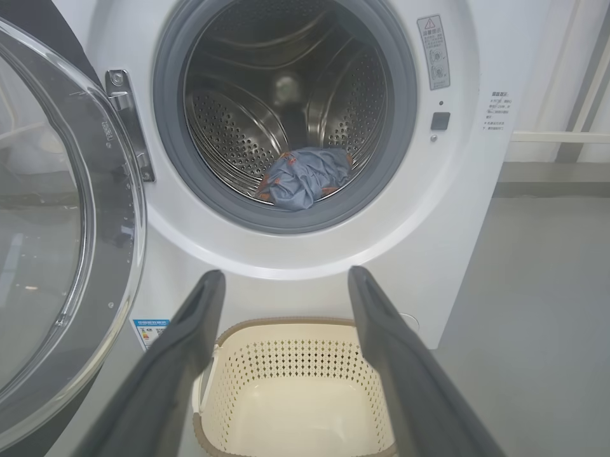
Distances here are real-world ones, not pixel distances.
- Determine the distance from the point at <408, 276> to the point at <504, 18>. Tell me briefly.
- About 367 millimeters, straight-line.
- How far away does the point at <135, 249> sit from the point where this was shot? Answer in a sentence.
- It's roughly 273 millimeters from the lens.
- Please report the distance between the lens and the point at <523, 313>. Answer in a sentence.
- The camera is 736 millimeters from the point at <523, 313>.
- dist the point at <213, 120> to the point at <135, 249>? Answer in a sentence.
- They're about 448 millimeters apart.
- Give me the range from the camera to the point at <213, 120>. Answer in a sentence.
- That's 643 millimeters.
- Tell which is farther away: the point at <408, 276> or the point at <504, 18>. Answer in a sentence.
- The point at <408, 276> is farther.
